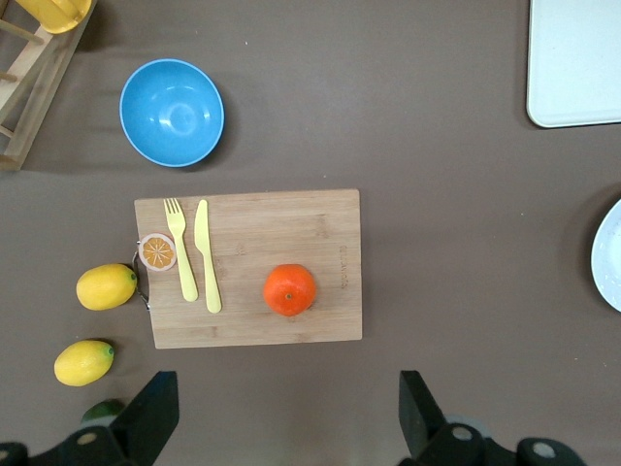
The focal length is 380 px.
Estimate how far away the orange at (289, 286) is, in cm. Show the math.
Actual size ≈ 7.3 cm
Edge pixels: (289, 264), (289, 316)
Size in pixels = 316 - 264 = 52 px
Depth = focal length × actual size / size in pixels = 380 × 7.3 / 52 = 53.3 cm
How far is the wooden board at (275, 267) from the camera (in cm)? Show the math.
Actual size ≈ 32.1 cm
Edge pixels: (147, 274), (360, 264)
Size in pixels = √((360 - 147)² + (274 - 264)²) = 213 px
Depth = focal length × actual size / size in pixels = 380 × 32.1 / 213 = 57.3 cm
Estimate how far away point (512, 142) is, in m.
0.549
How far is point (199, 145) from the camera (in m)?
0.521
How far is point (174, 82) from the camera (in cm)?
50.1
